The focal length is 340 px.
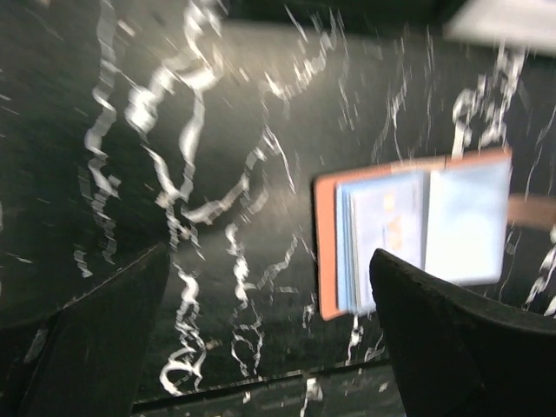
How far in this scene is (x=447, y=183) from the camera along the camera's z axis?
24.2 cm

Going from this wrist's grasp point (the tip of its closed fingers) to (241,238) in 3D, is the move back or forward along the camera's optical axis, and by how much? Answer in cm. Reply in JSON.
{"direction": "forward", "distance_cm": 6.4}

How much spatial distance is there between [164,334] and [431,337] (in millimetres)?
172

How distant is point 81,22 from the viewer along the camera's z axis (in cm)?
15.7

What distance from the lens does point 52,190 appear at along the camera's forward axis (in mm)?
172

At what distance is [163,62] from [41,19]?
0.178 feet

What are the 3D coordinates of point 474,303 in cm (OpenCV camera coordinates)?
(5.1, 2.3, 8.5)

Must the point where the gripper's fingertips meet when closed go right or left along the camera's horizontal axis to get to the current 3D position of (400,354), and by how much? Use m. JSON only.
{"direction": "right", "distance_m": 0.044}

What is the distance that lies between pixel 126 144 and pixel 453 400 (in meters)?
0.173

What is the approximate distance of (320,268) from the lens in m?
0.234

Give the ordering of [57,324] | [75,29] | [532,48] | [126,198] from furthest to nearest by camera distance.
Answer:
1. [532,48]
2. [126,198]
3. [75,29]
4. [57,324]

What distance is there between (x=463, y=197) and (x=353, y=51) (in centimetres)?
13.4

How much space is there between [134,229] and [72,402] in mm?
120

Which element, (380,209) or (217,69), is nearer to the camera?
(217,69)

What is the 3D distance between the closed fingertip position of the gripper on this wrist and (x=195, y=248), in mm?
72

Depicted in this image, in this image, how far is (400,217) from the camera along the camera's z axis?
23.7cm

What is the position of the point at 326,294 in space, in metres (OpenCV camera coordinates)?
(0.038, 0.059, 0.241)

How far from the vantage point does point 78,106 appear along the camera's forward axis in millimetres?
166

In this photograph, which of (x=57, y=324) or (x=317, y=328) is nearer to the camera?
(x=57, y=324)

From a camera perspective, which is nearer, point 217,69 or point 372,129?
point 217,69

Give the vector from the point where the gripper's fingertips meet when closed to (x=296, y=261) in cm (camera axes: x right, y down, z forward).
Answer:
(1.9, 1.5, 8.2)

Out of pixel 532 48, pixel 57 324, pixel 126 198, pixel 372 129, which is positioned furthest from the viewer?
pixel 532 48

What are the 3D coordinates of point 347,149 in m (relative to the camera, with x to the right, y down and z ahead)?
(0.049, -0.040, 0.221)

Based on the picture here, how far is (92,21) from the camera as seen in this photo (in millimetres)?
158

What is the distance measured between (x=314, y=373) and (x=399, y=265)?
188 mm

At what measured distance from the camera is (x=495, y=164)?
9.86 inches

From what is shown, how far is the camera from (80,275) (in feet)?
0.616
